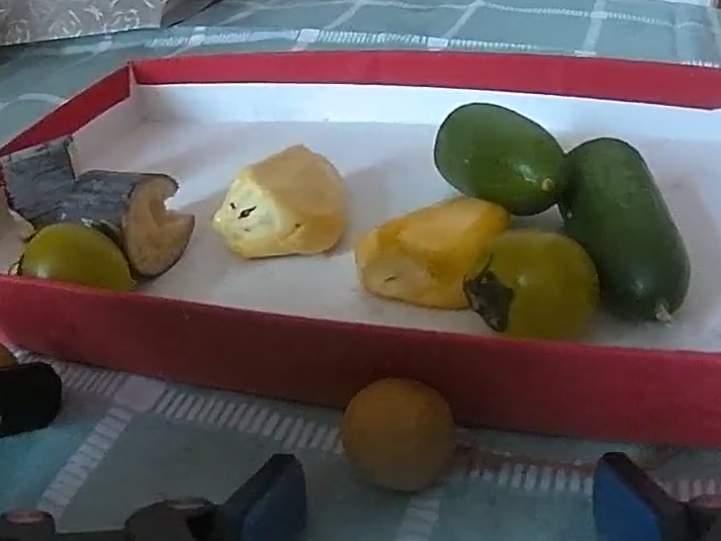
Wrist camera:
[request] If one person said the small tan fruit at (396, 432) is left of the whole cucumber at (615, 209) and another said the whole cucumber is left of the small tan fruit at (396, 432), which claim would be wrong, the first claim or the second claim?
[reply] the second claim
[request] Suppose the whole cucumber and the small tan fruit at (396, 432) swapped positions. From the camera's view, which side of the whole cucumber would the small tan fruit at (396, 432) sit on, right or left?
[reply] right
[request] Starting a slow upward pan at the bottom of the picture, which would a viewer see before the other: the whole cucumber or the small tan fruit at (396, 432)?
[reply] the small tan fruit
